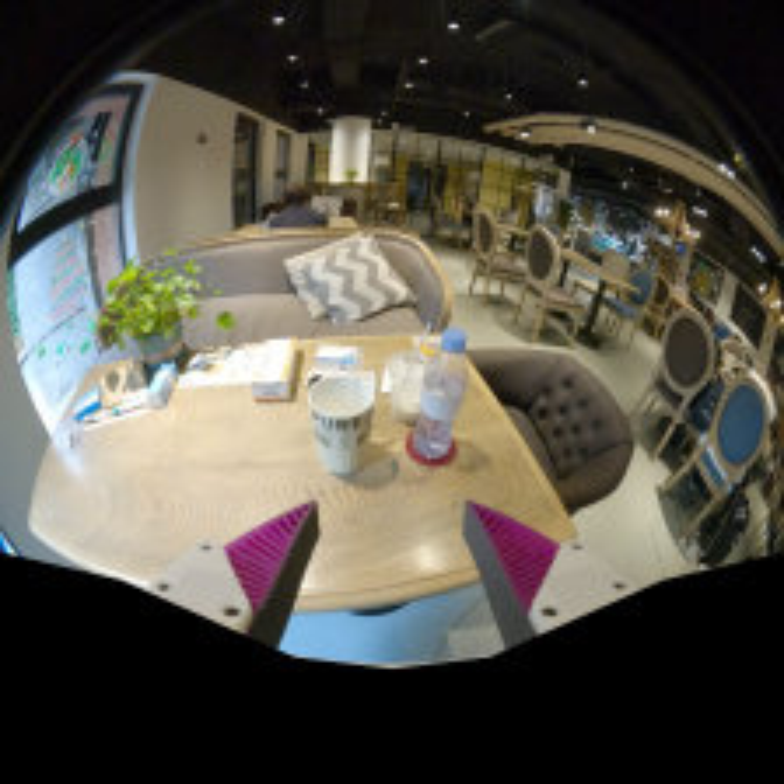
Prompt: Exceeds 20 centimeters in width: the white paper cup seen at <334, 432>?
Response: Nope

